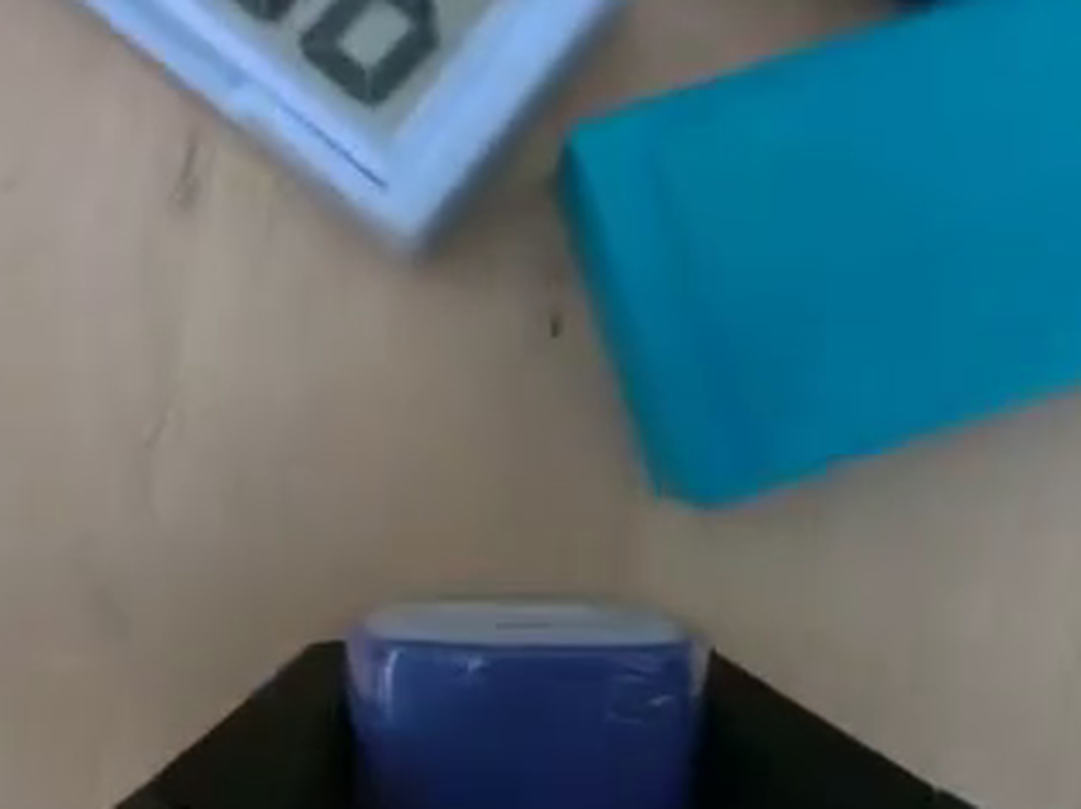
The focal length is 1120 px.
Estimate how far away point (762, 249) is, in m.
0.093
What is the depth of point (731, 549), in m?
0.115
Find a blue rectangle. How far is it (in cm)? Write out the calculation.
Position in the image: (931, 218)
Edge pixels: (906, 23), (1031, 398)
Size in the image = sqrt((1031 - 906)^2 + (398 - 23)^2) = 395 px
True size ≈ 3.3 cm
Distance from the camera = focal length * true size / size in the image = 1120 * 3.3 / 395 = 9.4 cm
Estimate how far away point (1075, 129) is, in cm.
9.2
